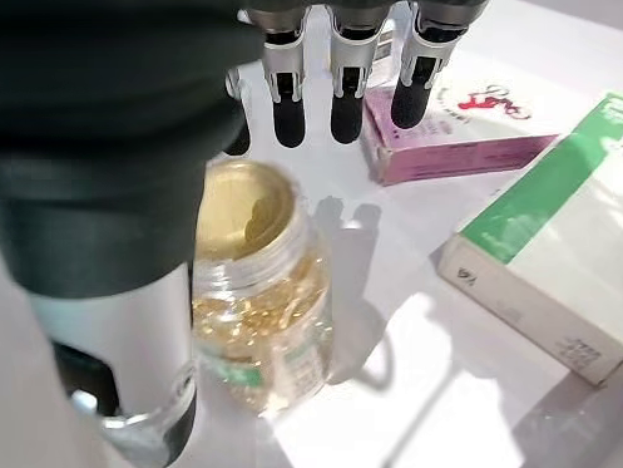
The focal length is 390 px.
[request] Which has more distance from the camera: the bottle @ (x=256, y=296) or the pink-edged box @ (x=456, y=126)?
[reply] the pink-edged box
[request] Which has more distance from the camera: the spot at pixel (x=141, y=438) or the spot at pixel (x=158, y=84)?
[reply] the spot at pixel (x=141, y=438)
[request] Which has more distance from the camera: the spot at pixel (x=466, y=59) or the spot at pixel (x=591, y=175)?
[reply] the spot at pixel (x=466, y=59)
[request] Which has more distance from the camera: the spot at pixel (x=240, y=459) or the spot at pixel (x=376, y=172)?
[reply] the spot at pixel (x=376, y=172)
